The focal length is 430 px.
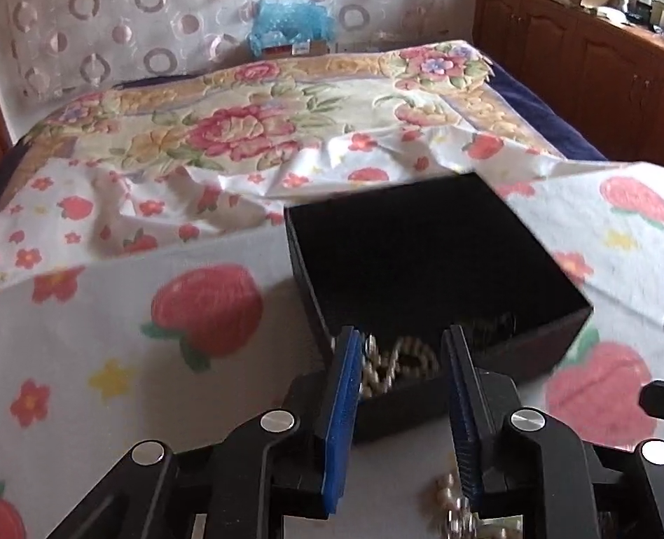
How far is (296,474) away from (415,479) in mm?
142

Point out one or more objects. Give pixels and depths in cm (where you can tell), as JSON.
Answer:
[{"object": "pearl strand", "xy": [396, 365]}, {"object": "bed", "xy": [648, 246], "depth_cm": 28.8}, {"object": "black box", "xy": [424, 246], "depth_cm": 28.8}]

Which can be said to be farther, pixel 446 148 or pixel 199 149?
pixel 199 149

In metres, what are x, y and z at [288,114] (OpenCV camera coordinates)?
(-0.120, -0.392, 1.051)

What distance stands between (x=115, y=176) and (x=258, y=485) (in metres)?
0.929

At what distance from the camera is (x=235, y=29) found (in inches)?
68.41

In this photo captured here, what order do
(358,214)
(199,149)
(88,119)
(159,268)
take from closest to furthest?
(358,214) → (159,268) → (199,149) → (88,119)

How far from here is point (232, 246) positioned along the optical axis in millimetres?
310

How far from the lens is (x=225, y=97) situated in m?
1.130

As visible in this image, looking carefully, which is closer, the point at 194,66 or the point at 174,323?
the point at 174,323

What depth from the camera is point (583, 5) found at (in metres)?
1.228

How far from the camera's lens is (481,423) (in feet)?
0.253

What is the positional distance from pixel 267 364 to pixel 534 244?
0.542ft

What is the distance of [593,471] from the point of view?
0.061 meters

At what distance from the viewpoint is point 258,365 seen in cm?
24.2

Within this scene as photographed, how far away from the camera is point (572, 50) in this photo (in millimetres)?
1363

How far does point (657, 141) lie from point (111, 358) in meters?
1.578

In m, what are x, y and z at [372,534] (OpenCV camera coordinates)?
(0.014, 0.124, 0.173)
